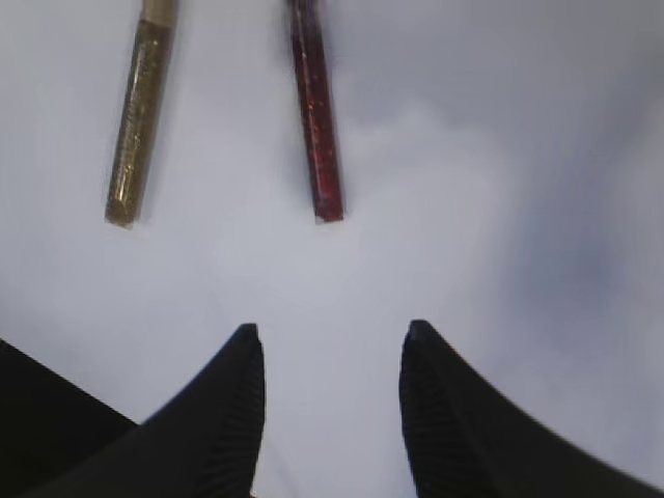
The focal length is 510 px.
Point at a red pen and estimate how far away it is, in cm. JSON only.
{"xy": [314, 115], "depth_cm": 22.9}
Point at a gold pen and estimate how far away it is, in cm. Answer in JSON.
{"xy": [141, 115], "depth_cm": 23.8}
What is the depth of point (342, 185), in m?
0.249
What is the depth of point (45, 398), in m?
0.302
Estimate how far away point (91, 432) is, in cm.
30.5
